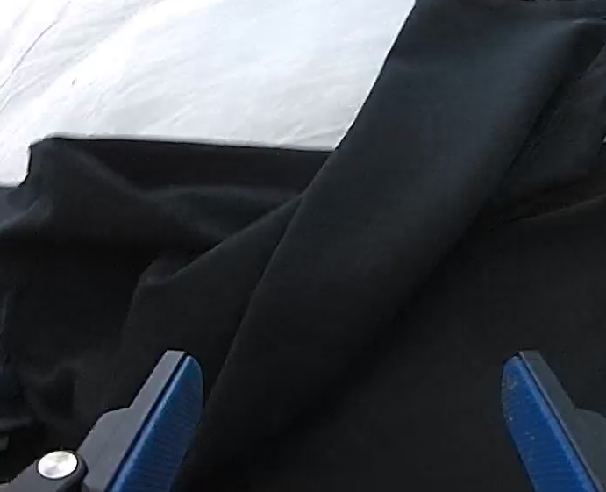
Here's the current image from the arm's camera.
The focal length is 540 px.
When the spot at (79, 481) and the spot at (452, 327) are compared by camera distance, the farther is the spot at (452, 327).
The spot at (25, 143) and the spot at (509, 77) sit about 34cm from each other.
In this image, the depth of the spot at (509, 77) is roughly 25cm.
The direct distance between the spot at (452, 327) and the spot at (522, 379) works out to 11cm.
Measured from the camera, the spot at (389, 251) is 21cm away.
